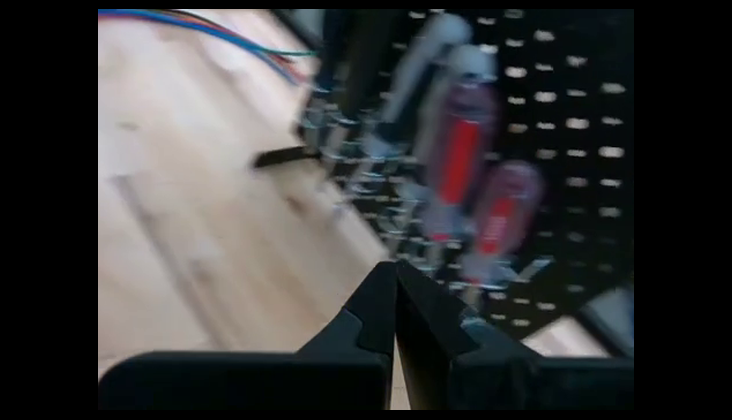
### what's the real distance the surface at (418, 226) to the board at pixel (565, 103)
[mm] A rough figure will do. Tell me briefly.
Close to 123 millimetres.

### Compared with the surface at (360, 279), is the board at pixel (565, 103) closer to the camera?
Yes.

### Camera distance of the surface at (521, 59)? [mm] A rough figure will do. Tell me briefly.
Looks like 236 millimetres.

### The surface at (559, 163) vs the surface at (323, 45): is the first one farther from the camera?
No.

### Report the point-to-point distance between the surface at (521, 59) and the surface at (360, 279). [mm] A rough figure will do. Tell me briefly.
Straight line: 224 millimetres.

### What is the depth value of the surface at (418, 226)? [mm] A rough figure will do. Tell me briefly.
I'd say 275 millimetres.

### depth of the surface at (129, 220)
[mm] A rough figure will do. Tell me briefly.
Looks like 290 millimetres.

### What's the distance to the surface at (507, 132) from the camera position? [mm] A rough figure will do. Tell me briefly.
I'd estimate 253 millimetres.

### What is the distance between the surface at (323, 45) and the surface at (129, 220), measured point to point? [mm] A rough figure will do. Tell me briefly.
205 millimetres

